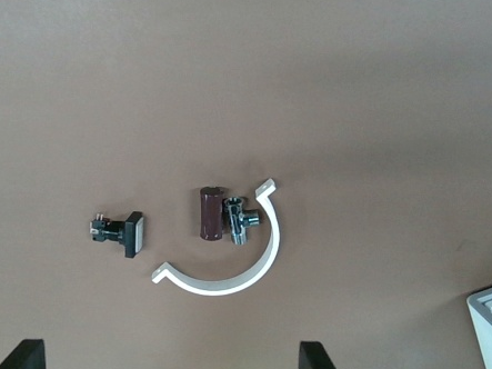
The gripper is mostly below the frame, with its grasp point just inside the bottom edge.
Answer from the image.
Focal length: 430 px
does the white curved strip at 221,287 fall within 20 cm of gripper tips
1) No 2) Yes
1) No
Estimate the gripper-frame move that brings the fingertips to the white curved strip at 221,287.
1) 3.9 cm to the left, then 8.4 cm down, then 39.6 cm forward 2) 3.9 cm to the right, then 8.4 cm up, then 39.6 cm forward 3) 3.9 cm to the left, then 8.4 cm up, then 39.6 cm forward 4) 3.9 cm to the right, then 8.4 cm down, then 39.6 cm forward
4) 3.9 cm to the right, then 8.4 cm down, then 39.6 cm forward
